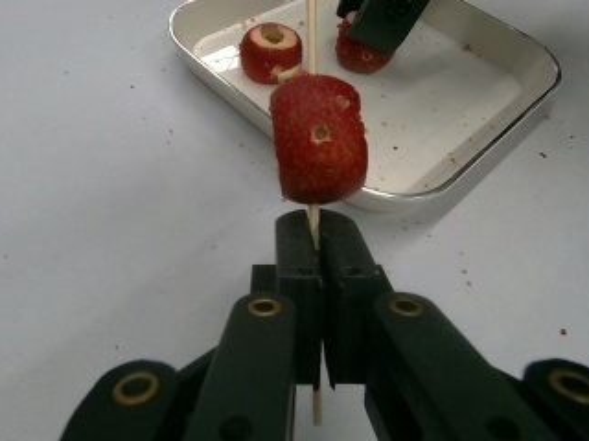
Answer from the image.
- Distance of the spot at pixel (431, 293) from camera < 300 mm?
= Yes.
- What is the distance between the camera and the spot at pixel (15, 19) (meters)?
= 0.196
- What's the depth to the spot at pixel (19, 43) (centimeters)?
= 18.6
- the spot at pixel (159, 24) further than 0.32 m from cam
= No.
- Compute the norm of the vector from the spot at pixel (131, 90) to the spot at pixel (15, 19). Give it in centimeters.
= 8.5
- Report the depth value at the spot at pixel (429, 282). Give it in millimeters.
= 144
